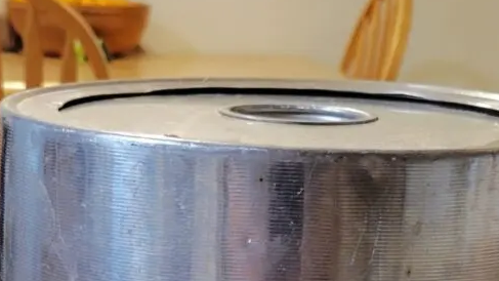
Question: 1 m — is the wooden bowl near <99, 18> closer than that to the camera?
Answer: No

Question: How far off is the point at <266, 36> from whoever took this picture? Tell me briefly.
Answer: The point at <266, 36> sits about 3.53 m away.

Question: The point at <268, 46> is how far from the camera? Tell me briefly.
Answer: 3.54 m, roughly.

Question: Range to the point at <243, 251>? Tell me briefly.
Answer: Looks like 1.59 m.

